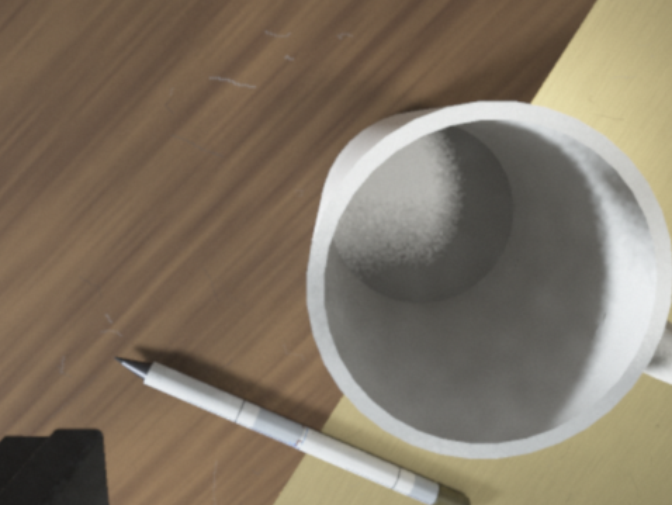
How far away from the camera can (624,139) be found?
0.218 meters

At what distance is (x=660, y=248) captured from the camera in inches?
4.69

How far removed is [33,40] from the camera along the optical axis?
8.39 inches

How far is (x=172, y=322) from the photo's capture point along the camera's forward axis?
231 mm

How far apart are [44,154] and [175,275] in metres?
0.057

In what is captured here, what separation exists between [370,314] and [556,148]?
74 mm

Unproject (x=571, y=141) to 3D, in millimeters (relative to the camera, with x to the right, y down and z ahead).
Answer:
(42, -20, 120)

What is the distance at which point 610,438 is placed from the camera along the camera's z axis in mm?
238

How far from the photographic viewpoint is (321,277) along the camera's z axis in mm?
120

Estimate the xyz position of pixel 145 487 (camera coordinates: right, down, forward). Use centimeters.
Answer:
(-6.8, 8.4, 24.2)

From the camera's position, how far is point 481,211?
219 mm

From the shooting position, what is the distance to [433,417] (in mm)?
135

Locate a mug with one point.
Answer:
[492,279]

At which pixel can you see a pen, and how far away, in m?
(298, 436), 0.230 m
